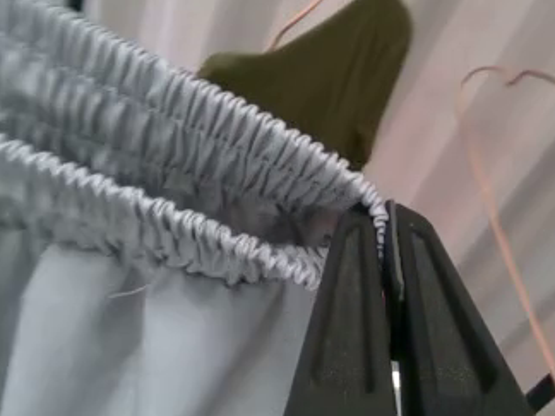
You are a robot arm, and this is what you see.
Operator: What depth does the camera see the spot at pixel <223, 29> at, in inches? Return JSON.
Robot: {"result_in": 56.6}
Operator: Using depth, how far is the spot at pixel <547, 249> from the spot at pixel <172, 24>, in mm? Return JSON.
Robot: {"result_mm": 1136}
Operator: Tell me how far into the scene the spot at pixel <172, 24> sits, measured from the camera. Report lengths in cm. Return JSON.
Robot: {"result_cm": 157.8}
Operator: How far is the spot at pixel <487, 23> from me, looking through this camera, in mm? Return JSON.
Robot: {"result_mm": 1081}
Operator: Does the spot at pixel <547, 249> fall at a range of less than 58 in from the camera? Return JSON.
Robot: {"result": true}
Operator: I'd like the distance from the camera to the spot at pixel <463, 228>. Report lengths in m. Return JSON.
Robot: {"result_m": 1.238}
